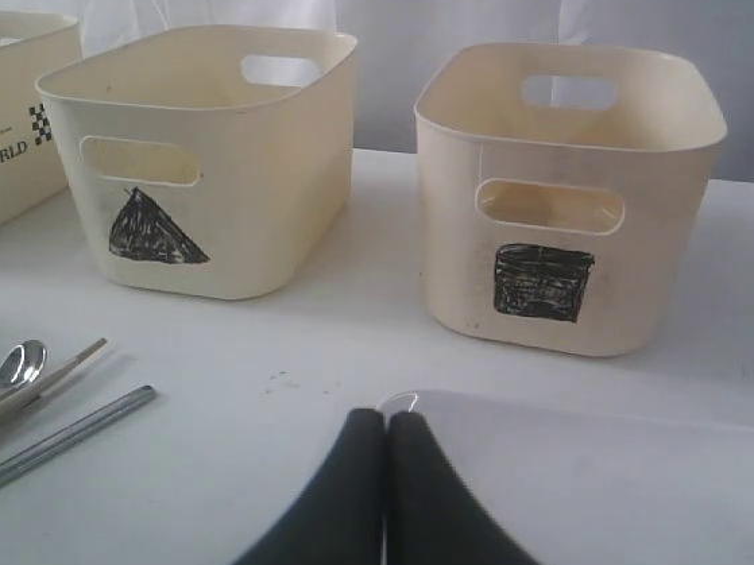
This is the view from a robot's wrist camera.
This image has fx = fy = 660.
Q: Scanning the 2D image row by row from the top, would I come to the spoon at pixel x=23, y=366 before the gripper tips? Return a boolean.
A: true
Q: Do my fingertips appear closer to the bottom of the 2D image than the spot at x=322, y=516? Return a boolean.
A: false
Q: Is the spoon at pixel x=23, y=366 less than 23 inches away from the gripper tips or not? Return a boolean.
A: true
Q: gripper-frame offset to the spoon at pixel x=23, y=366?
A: left by 8.5 inches, down by 4.7 inches and forward by 10.4 inches
